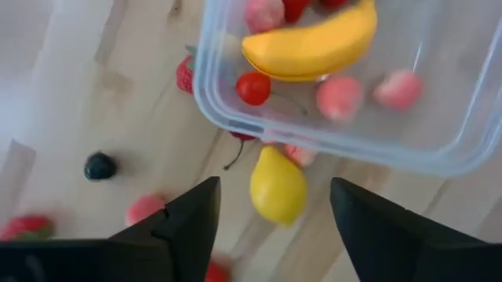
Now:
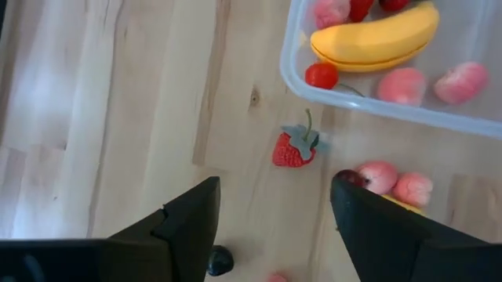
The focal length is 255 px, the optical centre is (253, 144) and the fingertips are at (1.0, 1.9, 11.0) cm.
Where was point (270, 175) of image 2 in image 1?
[173, 98]
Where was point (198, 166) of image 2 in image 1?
[101, 65]
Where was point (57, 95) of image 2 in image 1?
out of view
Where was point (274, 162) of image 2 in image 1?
[178, 85]
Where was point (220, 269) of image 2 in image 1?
[100, 175]
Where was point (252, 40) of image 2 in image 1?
out of view
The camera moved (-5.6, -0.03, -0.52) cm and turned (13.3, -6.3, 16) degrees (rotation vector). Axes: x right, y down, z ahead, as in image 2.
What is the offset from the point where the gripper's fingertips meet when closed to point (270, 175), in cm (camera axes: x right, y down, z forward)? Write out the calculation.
Same point in image 1: (173, 98)
Lens distortion: small
With the camera's turn undone = (173, 98) rotated by (-13.3, 6.3, -16) degrees = (202, 177)
Disparity in x = 202 - 270 = -68 px
Pixels from centre = 202 - 253 = -51 px
Depth = (focal length * move right - pixels from centre * move ahead) / disparity = (255 * (-5.6) - (-51) * (-0.52)) / (-68) = (-1428 - 26.52) / (-68) = -1454.52 / (-68) = 21.4 cm
Right of the camera = (x - centre x) * depth / focal length = (270 - 253) * 21.4 / 255 = 1.4 cm
Down from the camera = (y - centre y) * depth / focal length = (175 - 144) * 21.4 / 255 = 2.6 cm
Offset = (right, down, depth) - fingertips = (1.4, 2.6, 21.4) - (1.0, 1.9, 11.0) = (0.4, 0.7, 10.4) cm
Between the fingers? no
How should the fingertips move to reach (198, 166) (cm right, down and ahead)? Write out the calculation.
Same point in image 1: (101, 65)
Lens distortion: small
With the camera's turn undone = (101, 65) rotated by (-13.3, 6.3, -16) degrees = (133, 166)
Disparity in x = 133 - 198 = -65 px
Pixels from centre = 133 - 253 = -120 px
Depth = (focal length * move right - pixels from centre * move ahead) / disparity = (255 * (-5.6) - (-120) * (-0.52)) / (-65) = (-1428 - 62.4) / (-65) = -1490.4 / (-65) = 22.9 cm
Right of the camera = (x - centre x) * depth / focal length = (198 - 253) * 22.9 / 255 = -4.9 cm
Down from the camera = (y - centre y) * depth / focal length = (166 - 144) * 22.9 / 255 = 2.0 cm
Offset = (right, down, depth) - fingertips = (-4.9, 2.0, 22.9) - (1.0, 1.9, 11.0) = (-5.9, 0.1, 11.9) cm
Between the fingers? no
